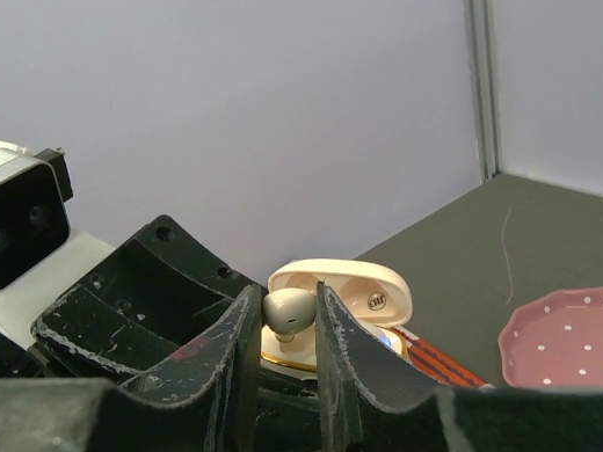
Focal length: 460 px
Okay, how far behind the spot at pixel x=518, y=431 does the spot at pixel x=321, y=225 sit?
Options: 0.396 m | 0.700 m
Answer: 0.700 m
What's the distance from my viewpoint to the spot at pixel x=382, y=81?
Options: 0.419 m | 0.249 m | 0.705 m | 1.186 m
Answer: 0.705 m
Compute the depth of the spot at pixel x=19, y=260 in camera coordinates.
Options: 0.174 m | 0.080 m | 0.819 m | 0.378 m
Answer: 0.174 m
